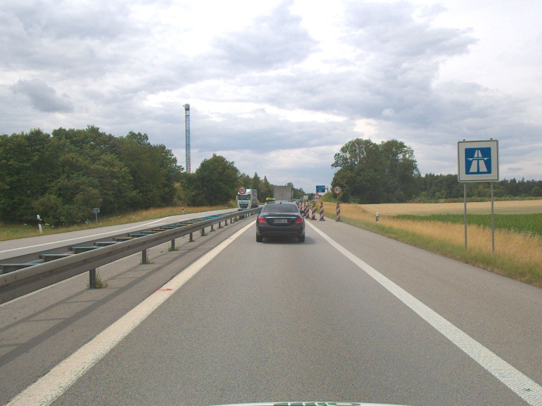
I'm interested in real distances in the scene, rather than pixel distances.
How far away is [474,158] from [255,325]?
12761 millimetres

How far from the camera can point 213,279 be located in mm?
10450

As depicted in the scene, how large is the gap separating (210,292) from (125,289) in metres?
1.55

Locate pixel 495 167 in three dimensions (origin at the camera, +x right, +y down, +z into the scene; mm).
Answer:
(7086, -1051, 17052)

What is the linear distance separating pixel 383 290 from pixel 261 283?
221cm

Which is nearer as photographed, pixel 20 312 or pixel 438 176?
pixel 20 312

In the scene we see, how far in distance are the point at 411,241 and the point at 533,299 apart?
471 inches

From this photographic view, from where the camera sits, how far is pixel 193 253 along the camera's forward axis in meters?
15.9

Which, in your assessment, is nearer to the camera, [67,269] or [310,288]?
[67,269]

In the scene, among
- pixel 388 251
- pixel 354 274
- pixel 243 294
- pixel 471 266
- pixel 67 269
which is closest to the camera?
pixel 67 269

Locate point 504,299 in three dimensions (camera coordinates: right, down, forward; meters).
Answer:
(3.64, 1.43, 8.42)

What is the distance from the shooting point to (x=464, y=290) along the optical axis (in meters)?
9.26

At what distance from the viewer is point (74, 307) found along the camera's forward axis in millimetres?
8047

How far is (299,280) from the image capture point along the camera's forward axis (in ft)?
34.2

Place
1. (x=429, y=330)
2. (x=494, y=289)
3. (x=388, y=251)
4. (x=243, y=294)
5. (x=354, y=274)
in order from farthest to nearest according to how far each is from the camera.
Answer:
(x=388, y=251) > (x=354, y=274) > (x=494, y=289) > (x=243, y=294) > (x=429, y=330)

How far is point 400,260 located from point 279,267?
3.40 meters

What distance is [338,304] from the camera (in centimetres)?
806

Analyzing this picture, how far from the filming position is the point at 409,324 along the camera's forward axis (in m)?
6.67

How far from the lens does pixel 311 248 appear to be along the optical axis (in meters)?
17.6

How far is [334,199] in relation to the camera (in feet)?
169

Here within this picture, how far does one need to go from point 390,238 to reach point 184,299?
15.0 m

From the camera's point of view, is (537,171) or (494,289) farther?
(537,171)

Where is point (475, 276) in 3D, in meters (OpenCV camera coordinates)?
(4.12, 1.42, 10.94)
